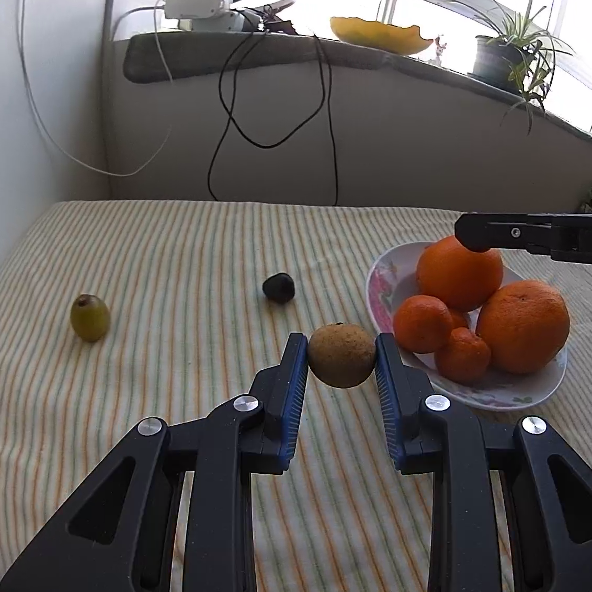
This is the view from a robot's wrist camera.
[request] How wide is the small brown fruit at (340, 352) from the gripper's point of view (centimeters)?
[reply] 2.3 cm
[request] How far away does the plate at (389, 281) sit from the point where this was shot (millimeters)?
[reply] 255 mm
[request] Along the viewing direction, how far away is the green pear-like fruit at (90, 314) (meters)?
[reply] 0.168 m
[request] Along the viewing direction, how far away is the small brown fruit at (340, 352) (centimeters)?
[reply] 10.3 cm
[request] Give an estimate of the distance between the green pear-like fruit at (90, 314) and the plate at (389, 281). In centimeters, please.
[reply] 22.9 cm
